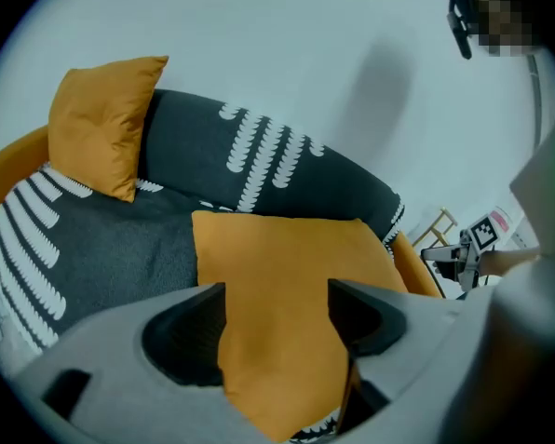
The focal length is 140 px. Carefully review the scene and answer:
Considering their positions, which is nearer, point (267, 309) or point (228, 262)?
point (267, 309)

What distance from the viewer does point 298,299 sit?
0.19m

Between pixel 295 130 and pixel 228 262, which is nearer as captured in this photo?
pixel 228 262

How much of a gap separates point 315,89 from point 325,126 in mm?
110

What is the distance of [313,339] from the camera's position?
5.98 inches

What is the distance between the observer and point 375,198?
0.45 meters

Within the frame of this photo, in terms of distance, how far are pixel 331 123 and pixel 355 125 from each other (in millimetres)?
79

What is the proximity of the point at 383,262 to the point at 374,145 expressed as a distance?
37.7 cm

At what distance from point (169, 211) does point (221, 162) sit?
18.5cm

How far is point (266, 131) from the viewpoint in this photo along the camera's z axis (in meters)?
0.32

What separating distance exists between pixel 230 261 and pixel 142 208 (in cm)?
29.0

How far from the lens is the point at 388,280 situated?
28.3cm

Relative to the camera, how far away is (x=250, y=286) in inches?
6.99

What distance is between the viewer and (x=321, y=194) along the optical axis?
414 millimetres

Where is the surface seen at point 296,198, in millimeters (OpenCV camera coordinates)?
(57, -69, 411)

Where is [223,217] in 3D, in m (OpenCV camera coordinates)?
(-0.097, -0.008, 0.243)

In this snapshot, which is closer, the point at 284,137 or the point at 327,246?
the point at 327,246

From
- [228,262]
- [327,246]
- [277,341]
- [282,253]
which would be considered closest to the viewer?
[277,341]

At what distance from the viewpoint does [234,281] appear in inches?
6.94

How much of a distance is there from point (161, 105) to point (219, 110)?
0.581ft

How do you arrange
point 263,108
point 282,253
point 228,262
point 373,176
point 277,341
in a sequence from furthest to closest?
1. point 373,176
2. point 263,108
3. point 282,253
4. point 228,262
5. point 277,341

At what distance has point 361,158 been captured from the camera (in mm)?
421

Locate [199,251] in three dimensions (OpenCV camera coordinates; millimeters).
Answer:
(-121, 48, 201)
